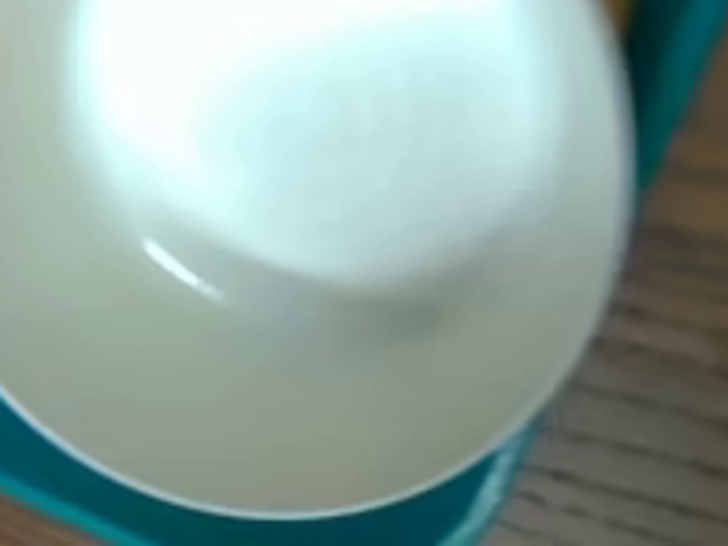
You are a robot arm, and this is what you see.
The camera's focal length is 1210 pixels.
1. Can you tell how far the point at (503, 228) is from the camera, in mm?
203 millimetres
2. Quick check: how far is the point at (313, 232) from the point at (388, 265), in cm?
1.5 centimetres
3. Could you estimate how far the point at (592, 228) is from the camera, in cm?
17.6 centimetres
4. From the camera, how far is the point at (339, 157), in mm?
213 millimetres
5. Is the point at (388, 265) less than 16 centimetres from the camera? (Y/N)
N
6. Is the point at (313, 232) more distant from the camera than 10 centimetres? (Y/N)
Y
